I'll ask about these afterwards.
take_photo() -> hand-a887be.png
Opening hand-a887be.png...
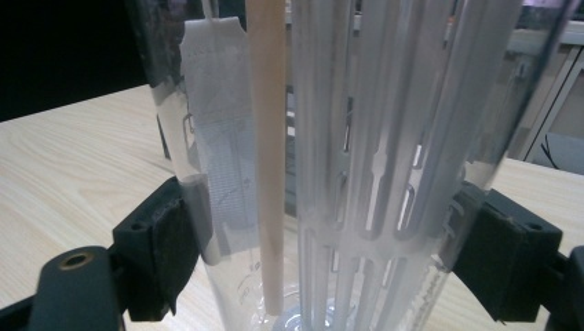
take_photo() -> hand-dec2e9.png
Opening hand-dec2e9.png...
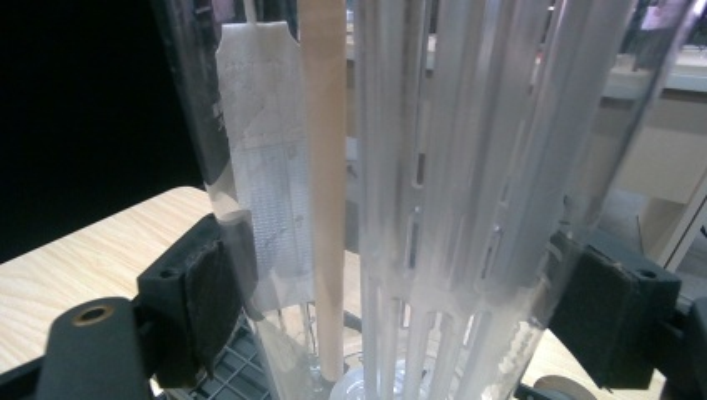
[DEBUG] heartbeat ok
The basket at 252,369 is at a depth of 247 mm.
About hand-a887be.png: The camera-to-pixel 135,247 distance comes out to 64 mm.
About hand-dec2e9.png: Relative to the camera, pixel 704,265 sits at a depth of 1399 mm.
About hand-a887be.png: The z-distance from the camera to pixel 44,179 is 342 mm.
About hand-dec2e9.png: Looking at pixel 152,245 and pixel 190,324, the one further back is pixel 152,245.
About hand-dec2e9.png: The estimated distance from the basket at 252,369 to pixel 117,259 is 262 mm.
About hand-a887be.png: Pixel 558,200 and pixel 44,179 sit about 592 mm from each other.
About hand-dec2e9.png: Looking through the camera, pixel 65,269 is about 394 mm away.
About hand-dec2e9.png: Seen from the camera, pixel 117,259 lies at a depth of 409 mm.
